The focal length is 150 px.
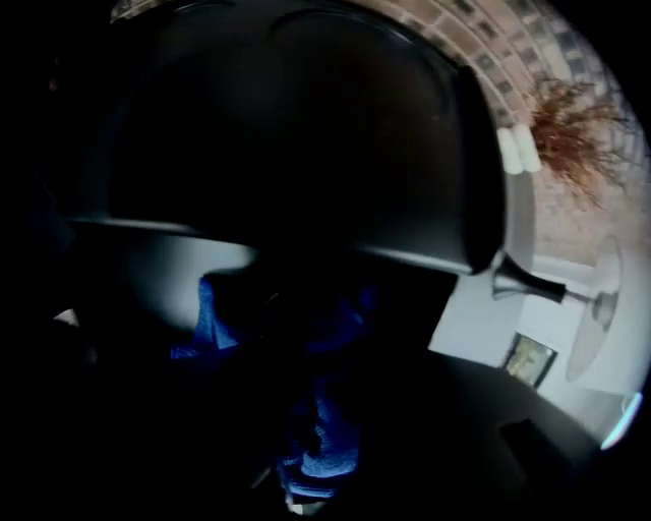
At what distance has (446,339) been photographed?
18.1cm

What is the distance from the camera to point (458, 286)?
167 mm
